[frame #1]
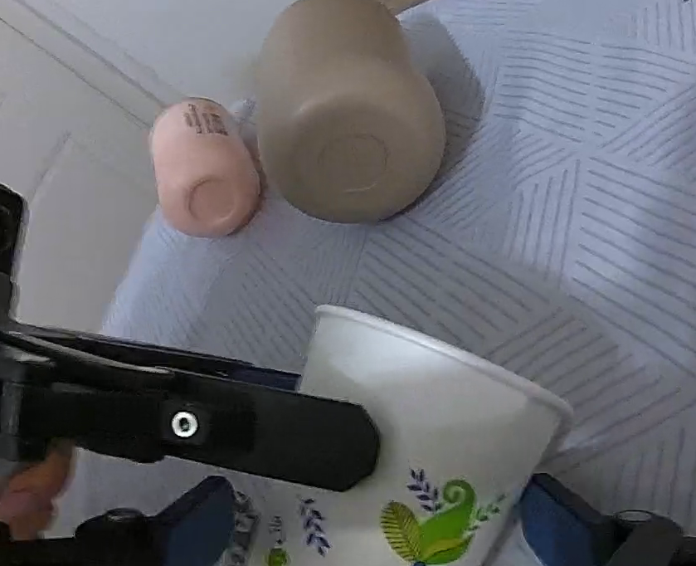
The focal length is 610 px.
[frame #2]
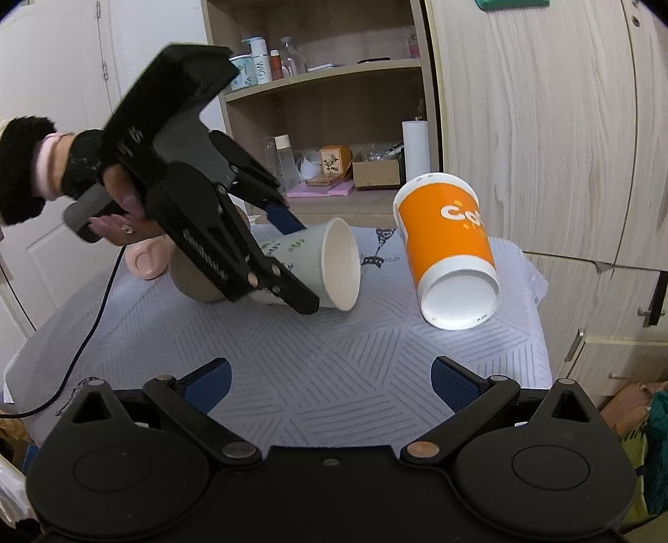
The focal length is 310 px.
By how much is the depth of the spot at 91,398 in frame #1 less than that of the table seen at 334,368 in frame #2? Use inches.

3.8 inches

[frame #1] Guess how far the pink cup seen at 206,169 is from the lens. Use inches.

13.3 inches

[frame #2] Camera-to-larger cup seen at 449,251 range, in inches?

8.0 inches

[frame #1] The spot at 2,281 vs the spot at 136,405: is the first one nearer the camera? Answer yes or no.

no

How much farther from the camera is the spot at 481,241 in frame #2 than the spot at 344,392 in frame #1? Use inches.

2.8 inches

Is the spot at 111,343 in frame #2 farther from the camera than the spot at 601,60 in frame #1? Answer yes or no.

yes

